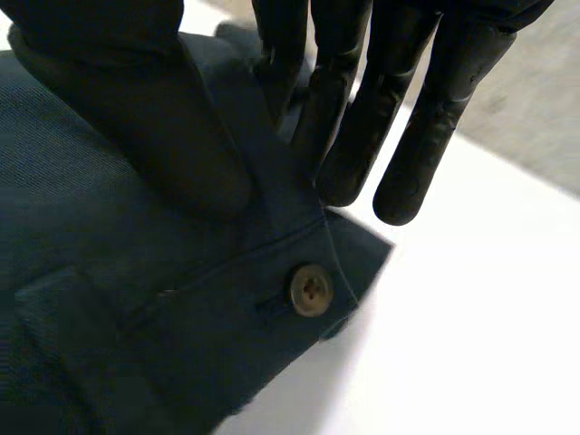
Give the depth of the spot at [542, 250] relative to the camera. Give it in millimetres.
466 mm
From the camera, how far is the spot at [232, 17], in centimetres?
82.8 cm
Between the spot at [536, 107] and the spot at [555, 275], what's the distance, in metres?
0.295 m
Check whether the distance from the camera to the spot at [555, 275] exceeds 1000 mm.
no
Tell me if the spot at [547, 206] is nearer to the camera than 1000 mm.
yes
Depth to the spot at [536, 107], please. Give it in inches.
22.8 in
